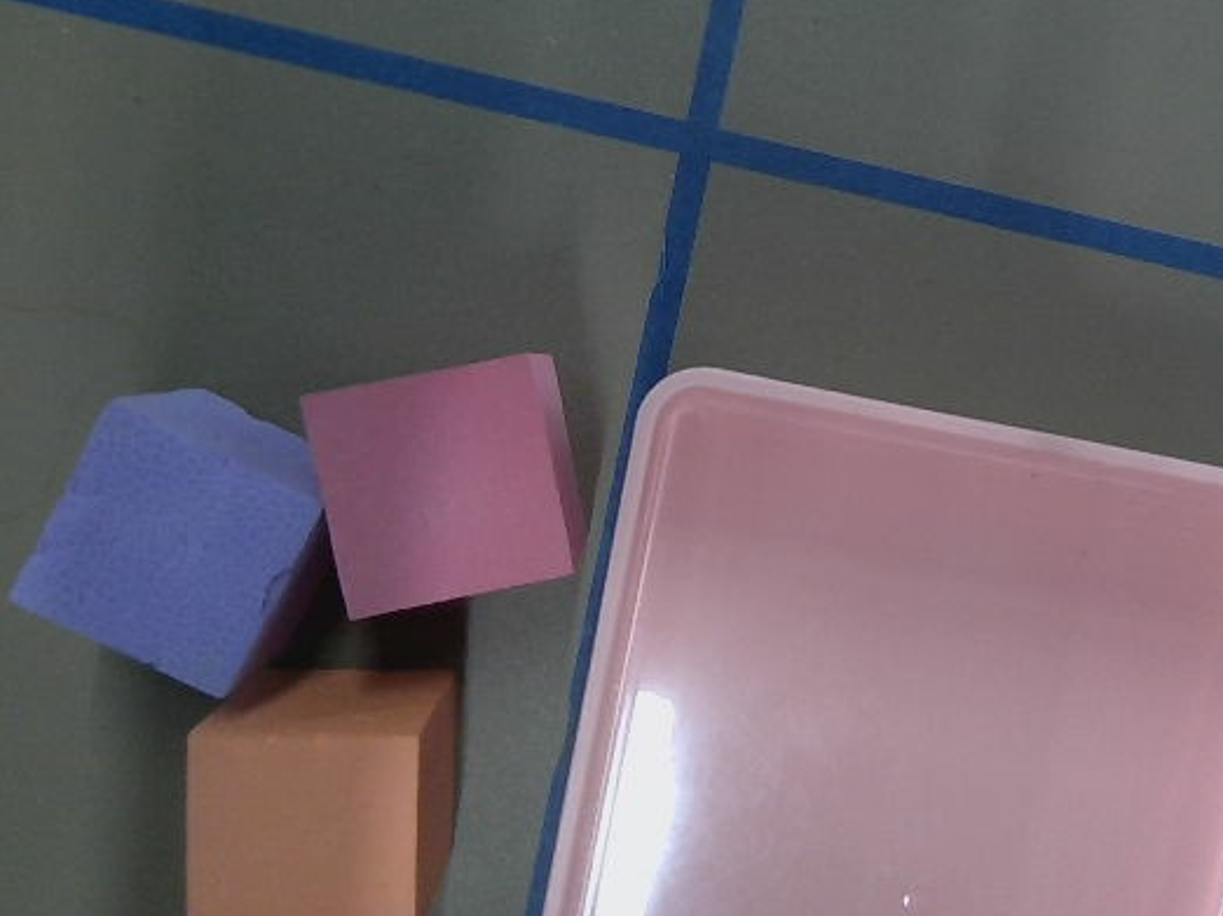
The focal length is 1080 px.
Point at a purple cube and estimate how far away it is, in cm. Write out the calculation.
Pixel: (179, 554)
Opposite edges: (128, 655), (249, 417)
Apparent span = √((249 - 128)² + (655 - 417)²) = 267 px
True span ≈ 7.3 cm
Distance from the camera = focal length · true span / apparent span = 1080 · 7.3 / 267 = 29.5 cm
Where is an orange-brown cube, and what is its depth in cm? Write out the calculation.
Pixel: (319, 774)
Opposite edges: (188, 812), (453, 812)
Apparent span = 453 - 188 = 265 px
True span ≈ 7.3 cm
Distance from the camera = focal length · true span / apparent span = 1080 · 7.3 / 265 = 29.8 cm
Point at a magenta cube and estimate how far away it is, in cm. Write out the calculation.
Pixel: (446, 469)
Opposite edges: (425, 373), (471, 593)
Apparent span = √((471 - 425)² + (593 - 373)²) = 225 px
True span ≈ 5.8 cm
Distance from the camera = focal length · true span / apparent span = 1080 · 5.8 / 225 = 27.8 cm
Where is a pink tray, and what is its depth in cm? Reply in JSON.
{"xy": [987, 727], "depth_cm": 36.0}
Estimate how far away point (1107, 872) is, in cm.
36.9
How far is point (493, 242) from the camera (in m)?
0.331
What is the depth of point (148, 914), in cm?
34.2
